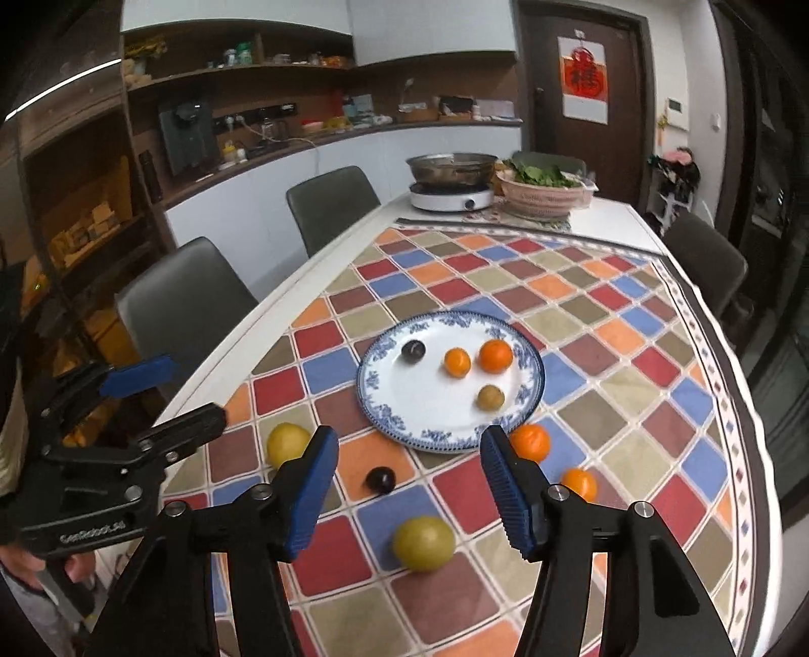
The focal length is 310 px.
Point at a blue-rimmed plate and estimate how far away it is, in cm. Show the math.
Position in the image: (417, 405)
Opposite edges: (358, 394), (543, 367)
Size in the image = √((543 - 358)² + (394 - 367)²) = 187 px
Real size ≈ 21.4 cm
Distance from the camera = focal length · real size / size in the image = 310 · 21.4 / 187 = 35.5 cm
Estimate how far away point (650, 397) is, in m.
0.295
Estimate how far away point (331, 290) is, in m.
0.544
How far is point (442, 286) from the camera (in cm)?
51.5
